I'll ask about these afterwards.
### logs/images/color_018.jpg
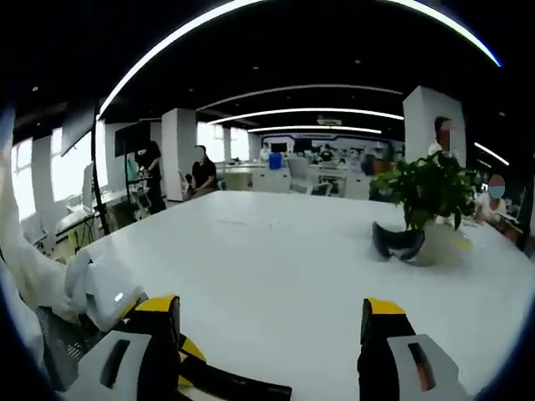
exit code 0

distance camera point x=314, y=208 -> around 0.872 m
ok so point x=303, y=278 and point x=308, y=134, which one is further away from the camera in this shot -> point x=308, y=134
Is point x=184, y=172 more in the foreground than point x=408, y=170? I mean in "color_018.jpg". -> no
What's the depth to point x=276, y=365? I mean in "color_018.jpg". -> around 0.180 m
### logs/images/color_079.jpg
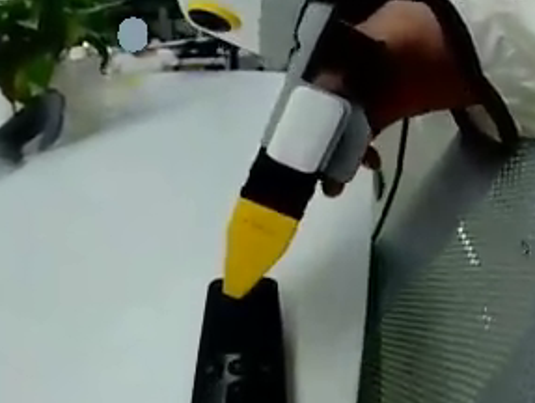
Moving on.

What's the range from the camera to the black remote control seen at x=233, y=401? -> around 0.121 m
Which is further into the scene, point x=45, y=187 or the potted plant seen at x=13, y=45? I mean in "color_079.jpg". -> the potted plant seen at x=13, y=45
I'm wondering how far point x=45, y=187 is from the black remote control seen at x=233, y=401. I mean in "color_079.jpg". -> around 0.353 m
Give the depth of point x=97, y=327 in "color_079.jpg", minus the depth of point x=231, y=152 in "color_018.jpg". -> -4.565 m
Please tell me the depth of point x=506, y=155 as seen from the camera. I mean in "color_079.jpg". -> around 0.185 m
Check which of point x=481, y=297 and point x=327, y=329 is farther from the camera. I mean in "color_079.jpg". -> point x=327, y=329
